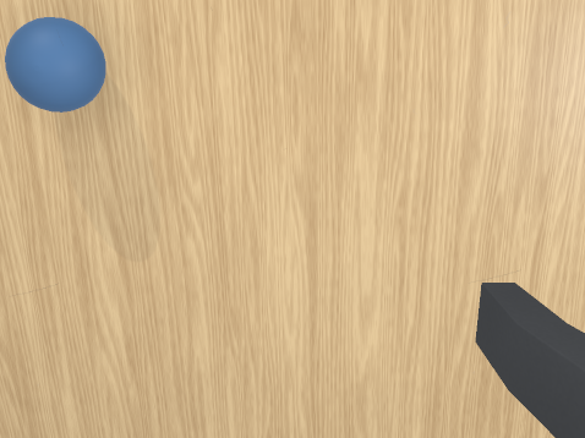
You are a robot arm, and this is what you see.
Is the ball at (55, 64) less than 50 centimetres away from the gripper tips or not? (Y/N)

Y

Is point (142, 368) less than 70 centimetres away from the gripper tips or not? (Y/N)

Y

